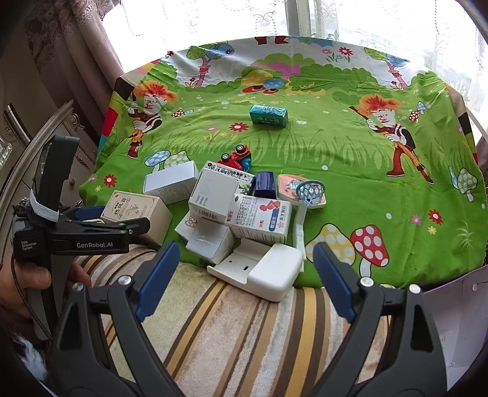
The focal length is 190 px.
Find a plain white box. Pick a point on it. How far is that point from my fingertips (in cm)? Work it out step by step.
Where the fingertips would meet: pixel (248, 241), depth ≈ 12.9 cm
Plain white box: pixel (172, 182), depth ≈ 24.6 cm
Forward = object depth - fingertip depth = 24.6 - 12.9 = 11.7 cm
Right of the fingertips ≈ -10.4 cm
Down from the fingertips ≈ -4.7 cm
Distance = √(forward² + right² + down²) = √(11.7² + (-10.4)² + (-4.7)²) = 16.3 cm
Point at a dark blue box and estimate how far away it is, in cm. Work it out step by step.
Pixel: (264, 183)
Edges: (264, 171), (264, 198)
Size in pixels = 198 - 171 = 27 px
Physical size ≈ 3.2 cm
Distance = focal length × physical size / size in pixels = 190 × 3.2 / 27 = 22.5 cm
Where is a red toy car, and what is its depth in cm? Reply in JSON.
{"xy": [236, 157], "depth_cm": 26.9}
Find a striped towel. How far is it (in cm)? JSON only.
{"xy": [244, 321], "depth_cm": 12.0}
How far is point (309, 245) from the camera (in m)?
0.209
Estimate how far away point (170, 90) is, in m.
0.459
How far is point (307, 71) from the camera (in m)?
0.429
